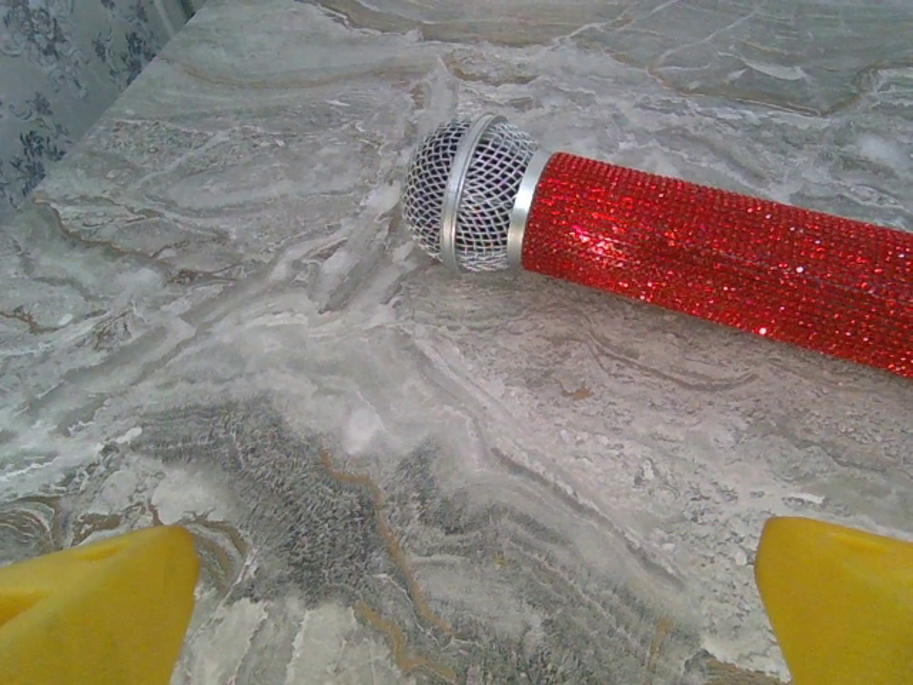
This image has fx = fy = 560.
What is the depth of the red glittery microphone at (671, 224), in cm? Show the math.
Real size ≈ 3.7 cm
Endpoints: (653, 303), (682, 180)
Apparent size = √((682 - 653)² + (303 - 180)²) = 126 px
Distance from the camera = focal length × real size / apparent size = 560 × 3.7 / 126 = 16.4 cm
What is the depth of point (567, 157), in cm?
17.2
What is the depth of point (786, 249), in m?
0.151
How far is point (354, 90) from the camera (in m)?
0.285
